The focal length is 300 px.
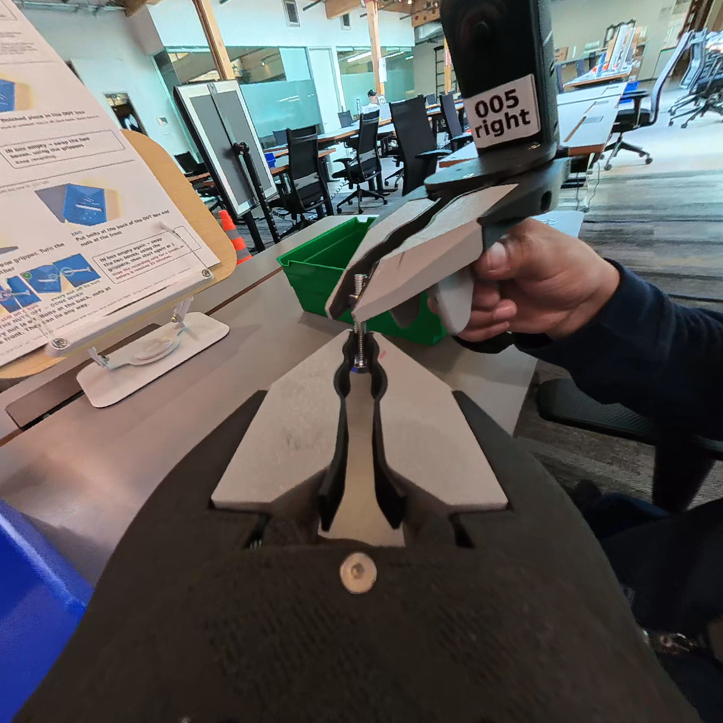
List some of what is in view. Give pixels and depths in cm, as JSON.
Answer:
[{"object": "bolt", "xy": [361, 341], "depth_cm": 13.4}]

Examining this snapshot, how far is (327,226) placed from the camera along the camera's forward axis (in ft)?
3.167

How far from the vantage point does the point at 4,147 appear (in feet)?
1.161

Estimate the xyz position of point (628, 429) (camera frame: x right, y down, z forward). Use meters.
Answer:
(0.304, 0.077, 0.345)

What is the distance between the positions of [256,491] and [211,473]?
0.013 m

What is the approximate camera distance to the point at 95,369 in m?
0.523

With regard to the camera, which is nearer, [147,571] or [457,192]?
[147,571]

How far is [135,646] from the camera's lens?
0.042 meters

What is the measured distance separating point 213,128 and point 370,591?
112.8 centimetres

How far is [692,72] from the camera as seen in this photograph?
3940 mm

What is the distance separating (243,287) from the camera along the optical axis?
699 millimetres

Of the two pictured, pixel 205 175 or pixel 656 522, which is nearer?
pixel 656 522

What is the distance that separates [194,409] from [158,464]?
81 mm

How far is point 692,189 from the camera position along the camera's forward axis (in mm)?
2592

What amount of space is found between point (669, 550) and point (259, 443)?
0.342 meters

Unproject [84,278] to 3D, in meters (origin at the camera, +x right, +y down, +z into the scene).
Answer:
(-0.344, -0.103, 0.378)

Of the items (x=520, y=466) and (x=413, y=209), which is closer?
(x=520, y=466)

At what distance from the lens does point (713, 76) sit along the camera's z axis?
3802 millimetres
